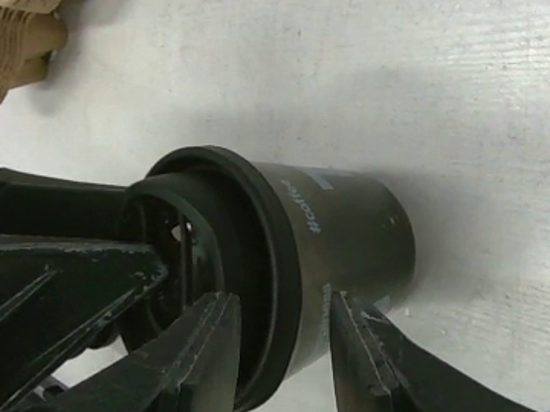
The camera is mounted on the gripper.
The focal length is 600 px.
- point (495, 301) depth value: 228mm
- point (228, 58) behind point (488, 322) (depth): 90mm
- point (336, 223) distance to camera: 203mm
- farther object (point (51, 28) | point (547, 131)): point (51, 28)
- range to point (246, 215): 183mm
